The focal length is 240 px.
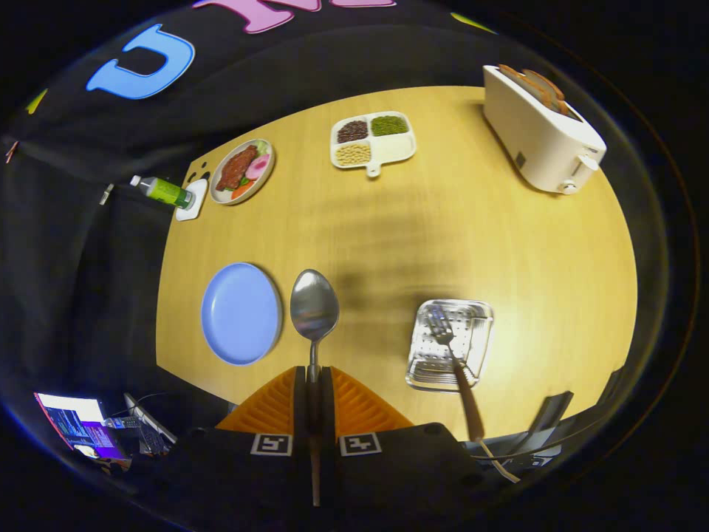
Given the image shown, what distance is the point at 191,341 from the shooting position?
1.482ft

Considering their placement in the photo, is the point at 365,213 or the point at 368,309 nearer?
the point at 368,309

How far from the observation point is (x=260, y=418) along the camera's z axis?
0.245 feet

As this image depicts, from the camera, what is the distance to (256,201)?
1.555 feet

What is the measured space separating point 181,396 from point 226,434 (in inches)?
49.59

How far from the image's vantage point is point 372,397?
0.100m

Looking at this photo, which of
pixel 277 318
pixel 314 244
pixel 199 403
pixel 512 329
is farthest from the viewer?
pixel 199 403

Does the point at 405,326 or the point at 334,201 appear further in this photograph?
the point at 334,201

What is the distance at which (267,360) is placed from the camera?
1.210 ft

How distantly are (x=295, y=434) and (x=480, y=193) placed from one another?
381mm

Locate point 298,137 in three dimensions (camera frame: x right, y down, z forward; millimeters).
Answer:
(-118, -350, 488)

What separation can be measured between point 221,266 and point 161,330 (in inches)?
13.55

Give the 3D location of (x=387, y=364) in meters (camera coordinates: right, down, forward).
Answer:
(0.049, 0.153, 0.305)

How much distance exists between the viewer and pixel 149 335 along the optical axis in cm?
74.5

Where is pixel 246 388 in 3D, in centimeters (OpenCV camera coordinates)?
(-19.8, 26.9, 37.2)

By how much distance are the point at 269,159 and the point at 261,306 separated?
1.174 feet

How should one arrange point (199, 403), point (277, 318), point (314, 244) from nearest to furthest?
1. point (277, 318)
2. point (314, 244)
3. point (199, 403)

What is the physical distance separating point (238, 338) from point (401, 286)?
309 millimetres

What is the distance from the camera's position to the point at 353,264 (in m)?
0.361

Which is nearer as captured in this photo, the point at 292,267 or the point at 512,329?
the point at 512,329

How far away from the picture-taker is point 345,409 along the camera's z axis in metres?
0.089

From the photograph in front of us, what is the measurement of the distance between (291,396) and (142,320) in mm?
1101

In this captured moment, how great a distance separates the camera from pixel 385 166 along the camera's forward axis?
383mm
